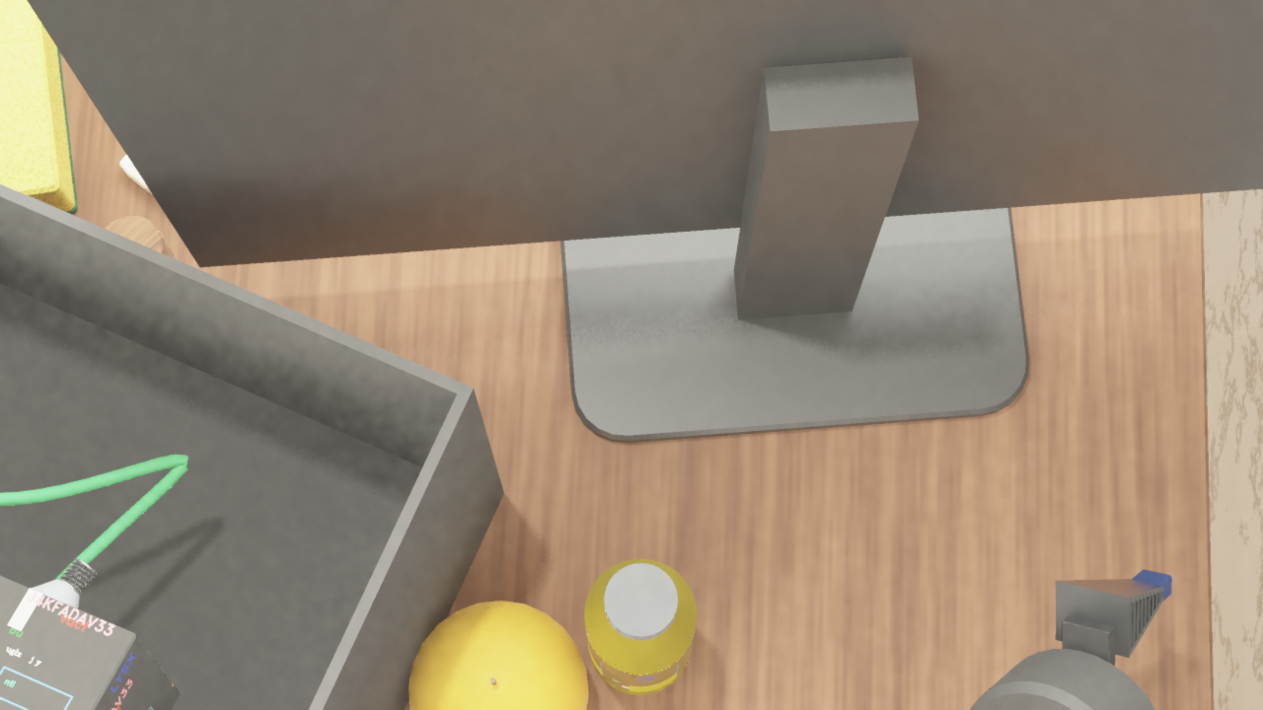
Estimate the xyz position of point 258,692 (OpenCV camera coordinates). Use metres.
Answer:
(-0.174, 0.157, 1.084)

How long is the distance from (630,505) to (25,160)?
13.02 inches

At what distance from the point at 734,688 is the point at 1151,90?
0.34 metres

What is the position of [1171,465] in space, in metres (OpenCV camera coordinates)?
(0.258, 0.053, 1.112)

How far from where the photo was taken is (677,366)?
1.11 metres

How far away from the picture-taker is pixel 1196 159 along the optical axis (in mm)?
1017

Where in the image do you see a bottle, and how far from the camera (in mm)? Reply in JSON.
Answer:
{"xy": [640, 625], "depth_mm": 947}

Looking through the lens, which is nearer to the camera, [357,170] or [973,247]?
[357,170]

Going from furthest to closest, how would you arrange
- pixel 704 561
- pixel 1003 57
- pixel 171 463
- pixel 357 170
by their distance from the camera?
1. pixel 704 561
2. pixel 171 463
3. pixel 357 170
4. pixel 1003 57

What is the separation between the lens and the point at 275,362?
1.01m

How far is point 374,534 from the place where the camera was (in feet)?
3.61

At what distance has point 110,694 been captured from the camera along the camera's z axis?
0.86 meters

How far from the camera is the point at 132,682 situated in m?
0.87

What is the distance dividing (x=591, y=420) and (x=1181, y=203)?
310 millimetres

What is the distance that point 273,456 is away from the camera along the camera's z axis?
1.11 meters

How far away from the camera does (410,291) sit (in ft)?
3.72

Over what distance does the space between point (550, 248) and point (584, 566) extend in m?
0.16
